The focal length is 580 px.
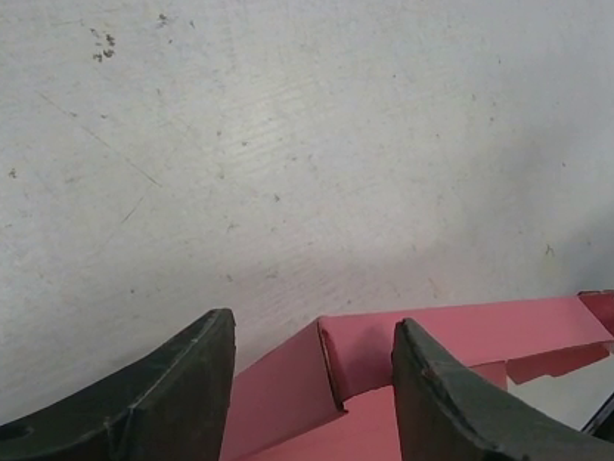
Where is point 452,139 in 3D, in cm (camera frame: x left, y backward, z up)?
(-7.7, -30.5, 4.8)

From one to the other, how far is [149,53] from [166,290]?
8.7 cm

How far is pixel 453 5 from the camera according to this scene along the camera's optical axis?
0.325 m

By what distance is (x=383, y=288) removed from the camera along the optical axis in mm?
262

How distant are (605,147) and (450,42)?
159 mm

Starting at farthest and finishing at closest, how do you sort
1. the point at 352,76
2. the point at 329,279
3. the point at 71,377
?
1. the point at 352,76
2. the point at 329,279
3. the point at 71,377

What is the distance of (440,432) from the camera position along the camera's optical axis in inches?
3.13

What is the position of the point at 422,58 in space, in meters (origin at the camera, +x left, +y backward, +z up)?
(-0.060, -0.302, 0.089)

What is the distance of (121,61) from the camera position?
211mm

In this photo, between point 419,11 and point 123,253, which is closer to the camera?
point 123,253

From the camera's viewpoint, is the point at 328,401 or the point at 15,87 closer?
the point at 328,401

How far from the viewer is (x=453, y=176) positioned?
0.989 ft

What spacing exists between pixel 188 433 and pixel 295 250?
0.459ft

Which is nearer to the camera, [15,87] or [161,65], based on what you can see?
[15,87]

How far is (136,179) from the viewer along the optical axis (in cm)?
20.6

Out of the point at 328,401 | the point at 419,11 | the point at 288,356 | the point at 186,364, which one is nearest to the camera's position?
the point at 186,364

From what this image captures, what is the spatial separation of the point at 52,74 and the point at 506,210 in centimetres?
23.7

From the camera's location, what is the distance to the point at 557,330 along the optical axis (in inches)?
7.94

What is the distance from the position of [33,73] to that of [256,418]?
0.132 meters

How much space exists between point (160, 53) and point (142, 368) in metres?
0.149

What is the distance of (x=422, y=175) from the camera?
28.9 cm

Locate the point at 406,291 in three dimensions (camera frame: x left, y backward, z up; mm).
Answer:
(-47, -270, -29)

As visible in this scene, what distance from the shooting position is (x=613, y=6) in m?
0.436
